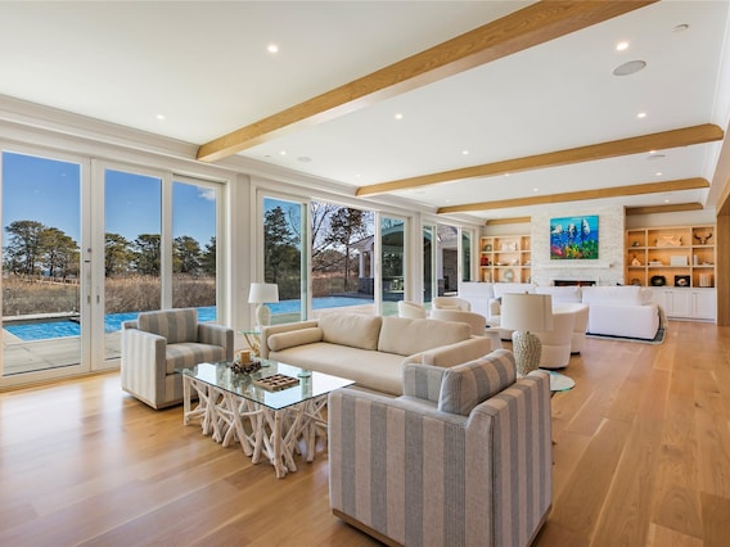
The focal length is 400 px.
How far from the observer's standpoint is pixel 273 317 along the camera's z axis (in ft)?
21.5

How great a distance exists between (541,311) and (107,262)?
186 inches

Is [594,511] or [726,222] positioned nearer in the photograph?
[594,511]

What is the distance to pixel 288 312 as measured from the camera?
6847 millimetres

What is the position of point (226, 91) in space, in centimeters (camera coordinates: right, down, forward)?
(-121, -159, 349)

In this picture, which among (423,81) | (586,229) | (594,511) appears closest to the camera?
(594,511)

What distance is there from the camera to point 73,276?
4.51 m

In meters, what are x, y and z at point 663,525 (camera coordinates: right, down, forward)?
(1.46, 1.23, 1.96)

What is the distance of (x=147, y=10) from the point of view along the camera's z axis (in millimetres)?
2409

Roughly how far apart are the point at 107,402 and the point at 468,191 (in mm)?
6852

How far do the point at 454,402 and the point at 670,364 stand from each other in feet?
16.4

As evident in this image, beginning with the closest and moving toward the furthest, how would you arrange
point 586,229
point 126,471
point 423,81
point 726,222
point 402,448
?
point 402,448 < point 126,471 < point 423,81 < point 726,222 < point 586,229

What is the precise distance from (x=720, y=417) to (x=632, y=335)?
12.8 ft

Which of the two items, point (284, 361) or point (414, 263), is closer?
point (284, 361)

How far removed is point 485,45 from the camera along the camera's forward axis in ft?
8.25

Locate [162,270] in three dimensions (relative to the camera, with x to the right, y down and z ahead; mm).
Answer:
(-2624, -42, 5170)

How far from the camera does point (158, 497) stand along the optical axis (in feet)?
7.18

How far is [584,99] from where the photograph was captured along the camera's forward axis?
144 inches

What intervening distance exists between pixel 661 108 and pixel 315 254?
5206 millimetres

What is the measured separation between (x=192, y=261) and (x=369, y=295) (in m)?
4.08

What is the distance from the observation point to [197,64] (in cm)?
304

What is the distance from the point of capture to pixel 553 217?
35.6 ft

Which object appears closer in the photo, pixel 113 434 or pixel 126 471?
pixel 126 471
